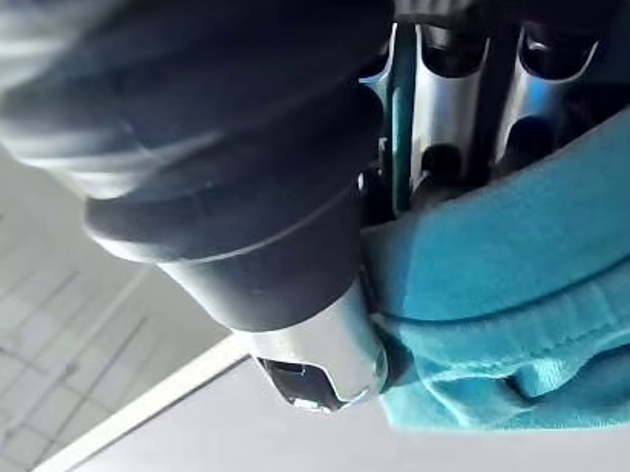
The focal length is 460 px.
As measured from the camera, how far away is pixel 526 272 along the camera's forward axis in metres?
0.068

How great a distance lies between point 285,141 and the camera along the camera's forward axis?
5.9 centimetres

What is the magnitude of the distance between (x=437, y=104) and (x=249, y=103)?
4.0 cm

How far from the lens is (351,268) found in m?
0.073

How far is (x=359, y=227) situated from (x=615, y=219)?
1.53 inches

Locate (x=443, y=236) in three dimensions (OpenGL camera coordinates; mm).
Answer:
(20, 0, -69)

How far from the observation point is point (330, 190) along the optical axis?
0.065 metres

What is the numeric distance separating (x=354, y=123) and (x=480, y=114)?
0.089ft

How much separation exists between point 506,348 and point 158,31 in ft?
0.211

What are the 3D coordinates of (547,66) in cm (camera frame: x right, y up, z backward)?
(3.8, 2.7, -7.3)

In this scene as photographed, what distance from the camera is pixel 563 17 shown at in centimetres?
6.8

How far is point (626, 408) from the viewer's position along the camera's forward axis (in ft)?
0.244

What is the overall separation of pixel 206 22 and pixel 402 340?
5.8 cm

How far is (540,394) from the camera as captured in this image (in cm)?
7.8

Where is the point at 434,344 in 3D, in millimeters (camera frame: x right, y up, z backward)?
(21, -19, -77)

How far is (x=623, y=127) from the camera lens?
0.206ft

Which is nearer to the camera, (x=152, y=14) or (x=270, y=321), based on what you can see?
(x=152, y=14)

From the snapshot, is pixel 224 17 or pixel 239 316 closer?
pixel 224 17

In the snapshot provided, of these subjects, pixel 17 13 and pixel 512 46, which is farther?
pixel 512 46

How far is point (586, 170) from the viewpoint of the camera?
0.063 metres
